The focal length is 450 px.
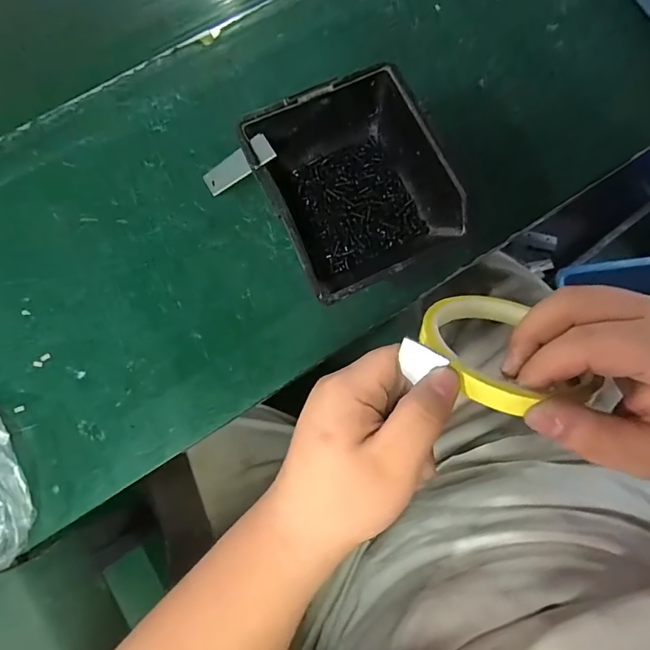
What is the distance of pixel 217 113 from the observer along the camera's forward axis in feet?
1.20

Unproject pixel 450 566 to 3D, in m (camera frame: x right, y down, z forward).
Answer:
(0.084, 0.161, 0.304)

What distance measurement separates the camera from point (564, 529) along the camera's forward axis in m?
0.30

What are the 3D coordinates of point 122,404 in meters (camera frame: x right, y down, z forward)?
(-0.142, 0.056, 0.320)

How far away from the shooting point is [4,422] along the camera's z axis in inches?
12.21

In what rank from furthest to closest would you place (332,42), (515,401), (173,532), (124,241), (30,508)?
1. (173,532)
2. (332,42)
3. (124,241)
4. (30,508)
5. (515,401)

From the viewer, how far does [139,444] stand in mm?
314

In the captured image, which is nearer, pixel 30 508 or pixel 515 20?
pixel 30 508

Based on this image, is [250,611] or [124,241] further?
[124,241]

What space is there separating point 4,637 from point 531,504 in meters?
0.36

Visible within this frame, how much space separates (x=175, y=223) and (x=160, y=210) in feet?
0.06

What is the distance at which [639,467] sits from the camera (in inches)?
7.76

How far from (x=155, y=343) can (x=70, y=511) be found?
0.12 m

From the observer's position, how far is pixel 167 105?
371mm

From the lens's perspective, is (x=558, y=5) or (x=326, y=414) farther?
(x=558, y=5)

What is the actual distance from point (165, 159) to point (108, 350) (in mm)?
156

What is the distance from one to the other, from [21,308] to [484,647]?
37.0 centimetres

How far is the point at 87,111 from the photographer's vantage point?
37.1cm

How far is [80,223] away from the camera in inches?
13.62

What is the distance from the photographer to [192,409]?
0.32 m

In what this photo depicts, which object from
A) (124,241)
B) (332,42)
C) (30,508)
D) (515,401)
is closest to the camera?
(515,401)

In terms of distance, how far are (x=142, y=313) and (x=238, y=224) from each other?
0.10 m

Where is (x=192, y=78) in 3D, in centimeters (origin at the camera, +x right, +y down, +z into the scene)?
(-10.9, -20.3, 37.4)
